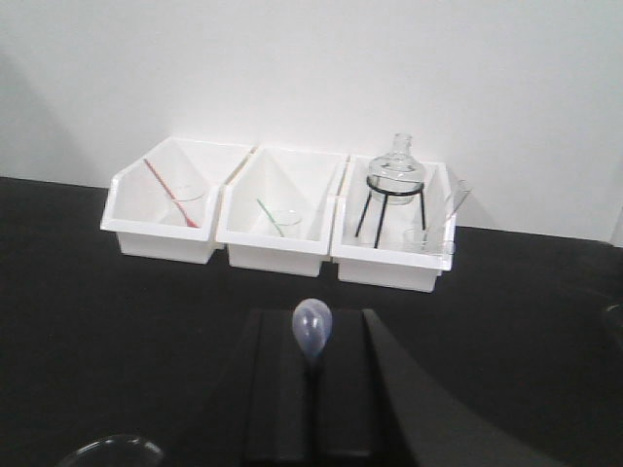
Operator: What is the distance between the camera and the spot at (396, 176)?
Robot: 0.629 meters
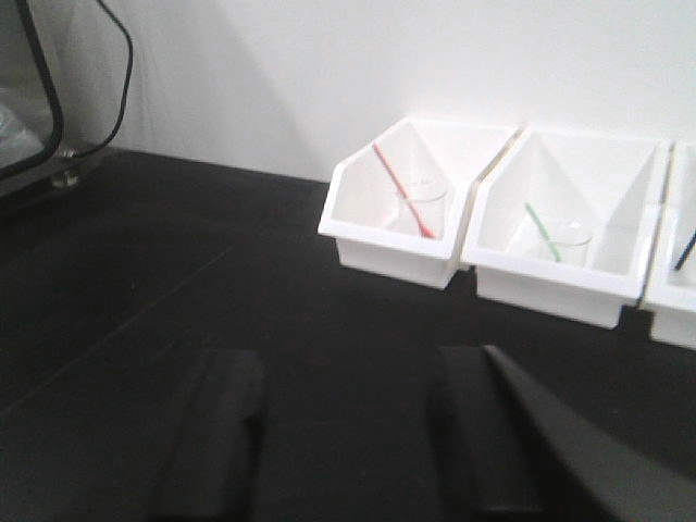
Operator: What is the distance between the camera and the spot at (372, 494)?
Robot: 0.361 meters
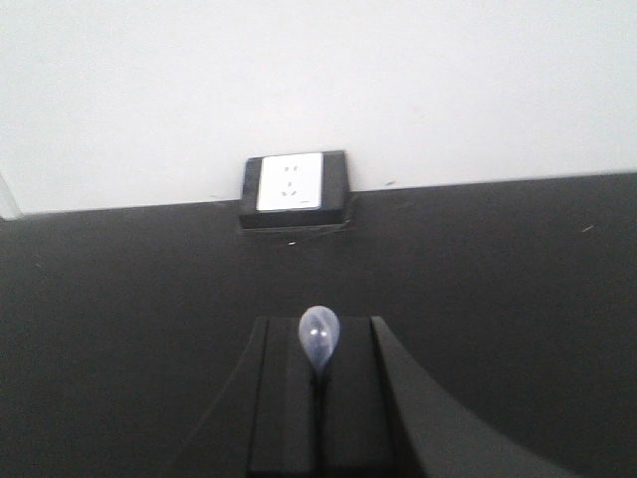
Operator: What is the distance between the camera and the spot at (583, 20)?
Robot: 0.541 meters
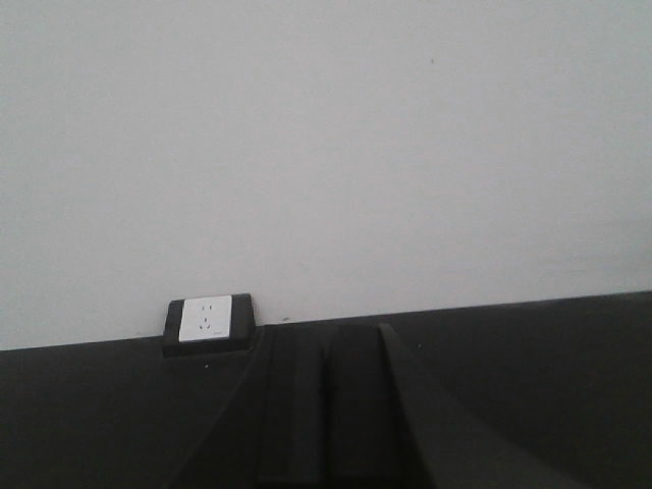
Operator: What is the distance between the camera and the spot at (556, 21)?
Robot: 0.800 meters
